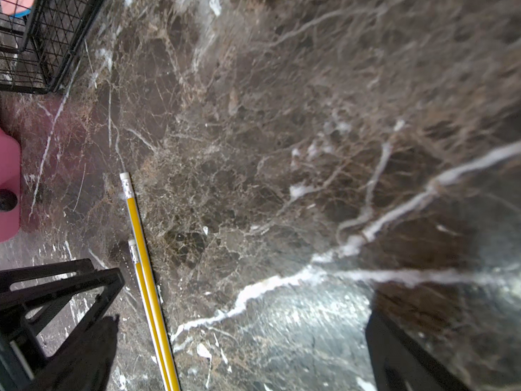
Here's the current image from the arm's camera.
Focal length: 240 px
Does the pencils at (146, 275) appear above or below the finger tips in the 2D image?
Above.
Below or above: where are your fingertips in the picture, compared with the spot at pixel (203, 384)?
Above.
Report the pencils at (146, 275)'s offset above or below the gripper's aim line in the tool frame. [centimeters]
5.2 cm down.
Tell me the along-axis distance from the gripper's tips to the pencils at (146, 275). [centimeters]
8.2 cm.
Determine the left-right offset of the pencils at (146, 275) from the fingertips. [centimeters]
7.2 cm to the left.
